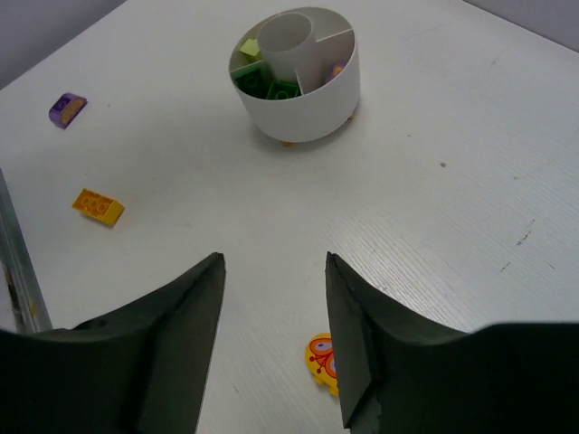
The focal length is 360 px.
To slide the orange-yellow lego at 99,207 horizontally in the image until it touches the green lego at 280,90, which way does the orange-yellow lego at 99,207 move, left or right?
right
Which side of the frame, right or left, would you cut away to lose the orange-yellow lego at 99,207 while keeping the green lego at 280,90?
left
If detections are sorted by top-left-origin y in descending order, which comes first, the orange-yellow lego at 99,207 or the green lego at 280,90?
the orange-yellow lego
